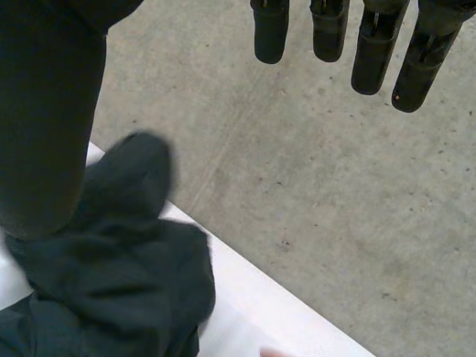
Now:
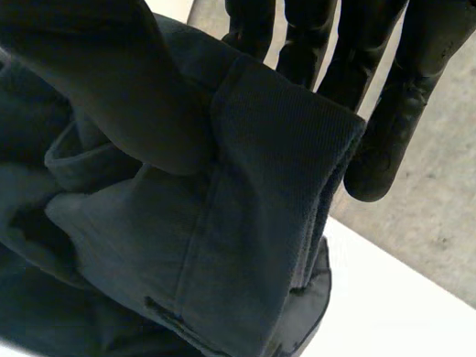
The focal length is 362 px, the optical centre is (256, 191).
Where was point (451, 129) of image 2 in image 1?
[299, 142]
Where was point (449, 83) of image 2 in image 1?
[301, 98]
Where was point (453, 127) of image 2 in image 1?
[300, 140]
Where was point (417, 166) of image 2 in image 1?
[269, 172]
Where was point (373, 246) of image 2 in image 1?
[225, 247]
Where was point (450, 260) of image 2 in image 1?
[291, 261]
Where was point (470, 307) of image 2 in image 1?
[304, 303]
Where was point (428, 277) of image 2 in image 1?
[272, 276]
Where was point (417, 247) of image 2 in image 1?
[264, 248]
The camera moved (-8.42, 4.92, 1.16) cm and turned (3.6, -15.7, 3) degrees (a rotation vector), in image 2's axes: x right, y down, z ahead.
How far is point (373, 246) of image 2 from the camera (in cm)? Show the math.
Same point in image 1: (225, 247)
Lens distortion: small
Without the rotation = (225, 247) rotated by (-3.6, 15.7, -3) degrees = (329, 271)
Parallax in x = 329 - 373 = -44 px
Pixels from centre = 329 - 256 = 73 px
Depth = (focal length · move right - pixels from centre · move ahead) / parallax = (362 · (-8.42) - 73 · 1.16) / (-44) = (-3048.04 - 84.68) / (-44) = -3132.72 / (-44) = 71.2 cm
